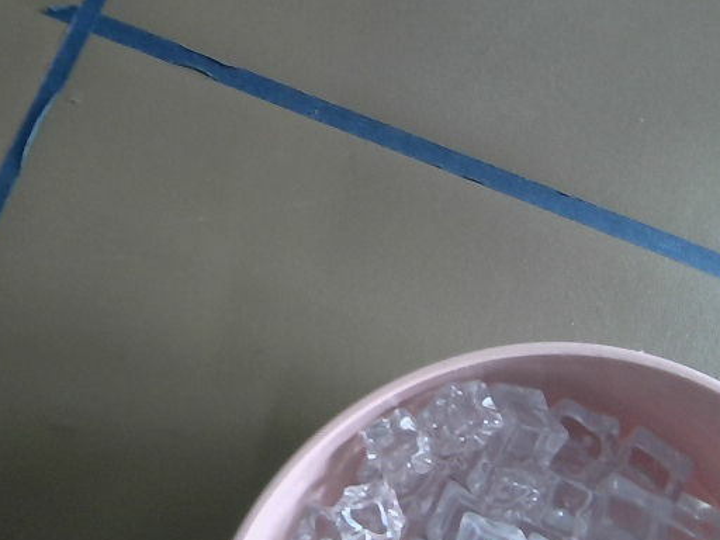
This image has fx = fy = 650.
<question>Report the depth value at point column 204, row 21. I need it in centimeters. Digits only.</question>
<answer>30.0</answer>
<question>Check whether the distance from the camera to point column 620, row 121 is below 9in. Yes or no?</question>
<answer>No</answer>
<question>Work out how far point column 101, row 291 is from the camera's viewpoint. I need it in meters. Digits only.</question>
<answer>0.284</answer>
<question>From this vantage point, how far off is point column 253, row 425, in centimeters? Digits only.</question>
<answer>27.7</answer>
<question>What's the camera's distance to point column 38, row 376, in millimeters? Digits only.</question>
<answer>279</answer>
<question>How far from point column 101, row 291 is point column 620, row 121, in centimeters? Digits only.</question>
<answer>24.3</answer>
